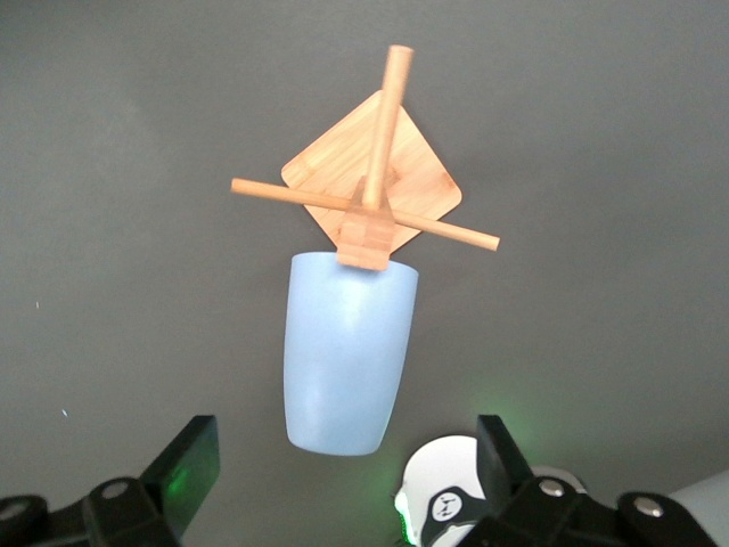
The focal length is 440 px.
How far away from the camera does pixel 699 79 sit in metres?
0.510

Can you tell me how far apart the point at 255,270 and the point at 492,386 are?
0.360m

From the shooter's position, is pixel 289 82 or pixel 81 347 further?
pixel 81 347

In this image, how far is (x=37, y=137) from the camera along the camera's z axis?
20.41 inches

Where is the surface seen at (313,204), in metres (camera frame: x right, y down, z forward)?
(-0.037, -0.049, 0.305)

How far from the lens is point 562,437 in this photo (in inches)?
25.08

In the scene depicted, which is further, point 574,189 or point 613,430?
point 613,430

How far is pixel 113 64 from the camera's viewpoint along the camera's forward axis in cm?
49.8

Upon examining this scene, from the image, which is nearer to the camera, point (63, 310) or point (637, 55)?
point (637, 55)

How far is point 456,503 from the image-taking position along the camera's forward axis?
52.0 centimetres

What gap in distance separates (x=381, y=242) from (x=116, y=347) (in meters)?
0.528

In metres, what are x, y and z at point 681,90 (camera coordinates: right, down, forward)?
(0.370, -0.217, 0.513)

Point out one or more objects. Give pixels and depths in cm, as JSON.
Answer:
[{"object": "cup", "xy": [347, 354], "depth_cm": 22.8}, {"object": "rack", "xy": [374, 171], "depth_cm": 22.2}]

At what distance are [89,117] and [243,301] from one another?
0.281m

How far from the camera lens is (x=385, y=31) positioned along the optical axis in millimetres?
493

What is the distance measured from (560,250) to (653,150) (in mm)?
159

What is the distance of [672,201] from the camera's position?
548 mm

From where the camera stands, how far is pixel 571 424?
0.632 meters
